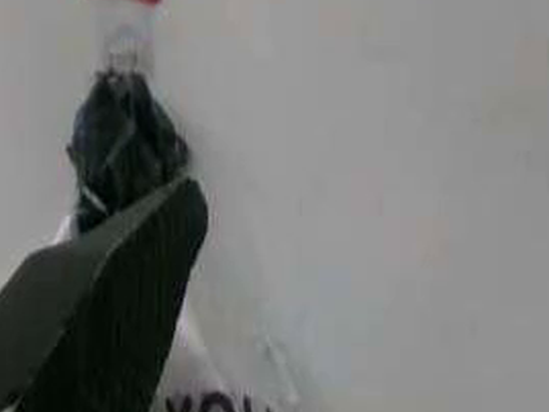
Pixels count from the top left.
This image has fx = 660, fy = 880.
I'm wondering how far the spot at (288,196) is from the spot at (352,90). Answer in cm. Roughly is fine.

Close to 7 cm.

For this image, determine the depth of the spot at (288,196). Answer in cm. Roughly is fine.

Approximately 48 cm.

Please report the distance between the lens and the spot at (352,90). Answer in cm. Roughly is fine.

Depth: 46 cm.

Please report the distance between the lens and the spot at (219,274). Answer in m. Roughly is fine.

Approximately 0.49 m.

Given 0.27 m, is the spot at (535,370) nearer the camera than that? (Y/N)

N

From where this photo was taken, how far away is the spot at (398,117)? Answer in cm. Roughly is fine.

Around 45 cm.

